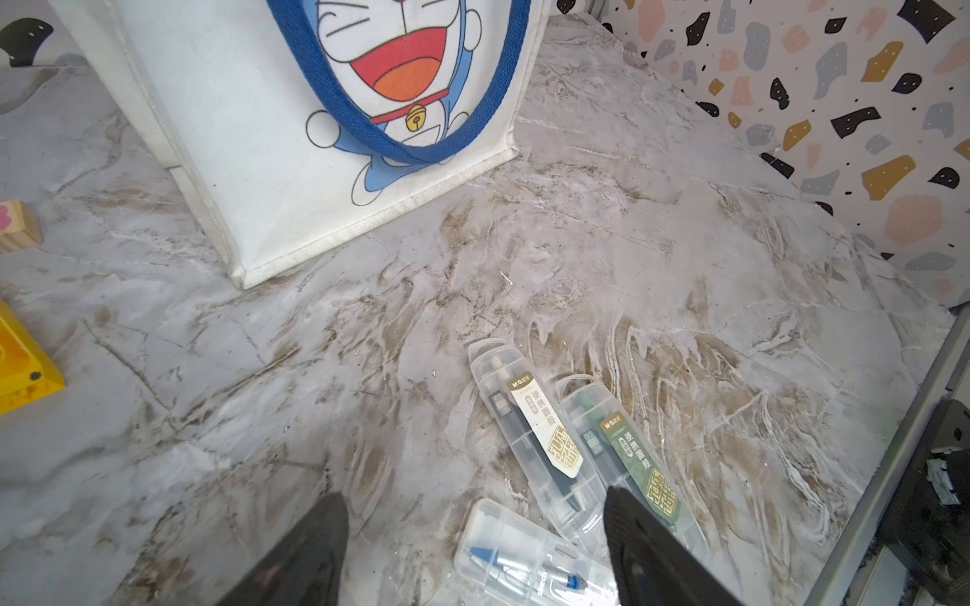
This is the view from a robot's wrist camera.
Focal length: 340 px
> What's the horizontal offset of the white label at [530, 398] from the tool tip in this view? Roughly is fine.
Should be 4 cm to the right.
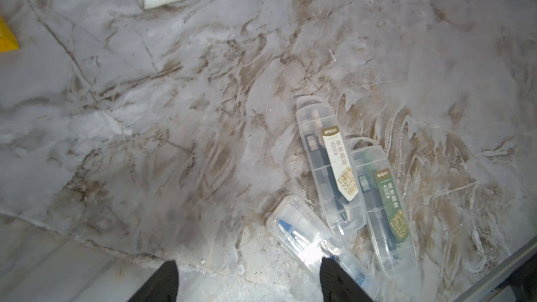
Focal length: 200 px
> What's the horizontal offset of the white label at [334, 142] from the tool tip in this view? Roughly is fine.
Should be 9 cm to the right.
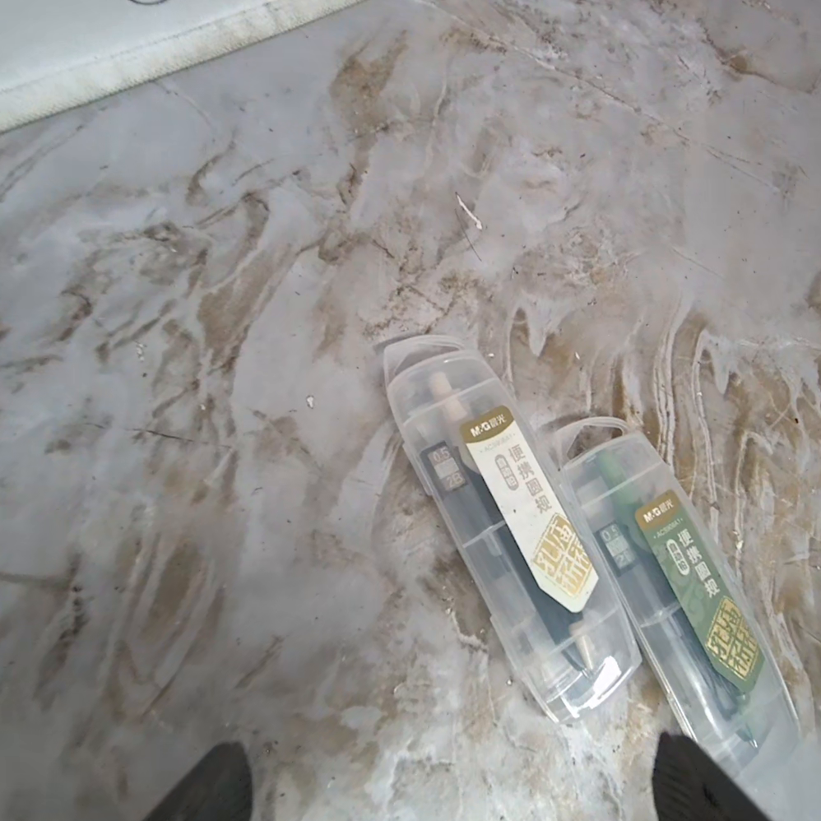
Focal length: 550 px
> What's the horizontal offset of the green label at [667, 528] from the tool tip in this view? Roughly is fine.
Should be 8 cm to the right.
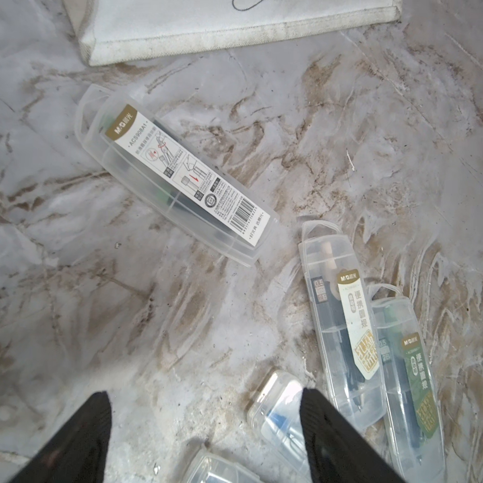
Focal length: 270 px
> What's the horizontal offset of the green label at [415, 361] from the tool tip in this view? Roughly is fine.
Should be 16 cm to the right.
